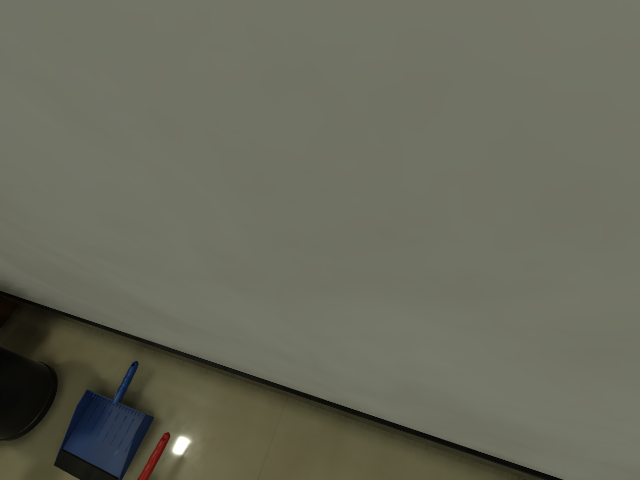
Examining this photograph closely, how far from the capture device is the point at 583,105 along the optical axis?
0.153m

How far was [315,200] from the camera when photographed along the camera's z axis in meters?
0.270

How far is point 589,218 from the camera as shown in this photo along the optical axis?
200mm

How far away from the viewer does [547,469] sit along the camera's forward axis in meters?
0.783

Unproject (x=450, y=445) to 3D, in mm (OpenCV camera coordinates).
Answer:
(299, 471, 892)

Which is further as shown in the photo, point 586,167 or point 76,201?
point 76,201

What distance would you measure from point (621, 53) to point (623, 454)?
0.606m

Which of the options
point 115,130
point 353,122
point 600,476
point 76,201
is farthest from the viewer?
point 600,476

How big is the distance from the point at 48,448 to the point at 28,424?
10.6 cm

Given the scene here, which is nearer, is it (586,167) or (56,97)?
(586,167)

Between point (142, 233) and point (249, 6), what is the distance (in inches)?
13.27

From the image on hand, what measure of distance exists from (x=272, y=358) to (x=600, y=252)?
2.193 feet

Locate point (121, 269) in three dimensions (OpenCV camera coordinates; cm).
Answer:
(-31.0, 4.6, 60.7)

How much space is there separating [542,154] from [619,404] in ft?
1.151

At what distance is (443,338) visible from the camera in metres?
0.399

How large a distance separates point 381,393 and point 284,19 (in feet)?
2.231

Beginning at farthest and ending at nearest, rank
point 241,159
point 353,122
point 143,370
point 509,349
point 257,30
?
point 143,370 > point 509,349 > point 241,159 > point 353,122 > point 257,30

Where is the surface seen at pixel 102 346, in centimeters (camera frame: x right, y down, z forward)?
(-76.4, 37.4, 136.8)

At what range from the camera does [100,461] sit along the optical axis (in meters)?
1.139

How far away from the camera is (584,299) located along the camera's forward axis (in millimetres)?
260

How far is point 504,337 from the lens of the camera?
13.75 inches

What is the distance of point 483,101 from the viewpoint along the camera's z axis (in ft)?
0.545
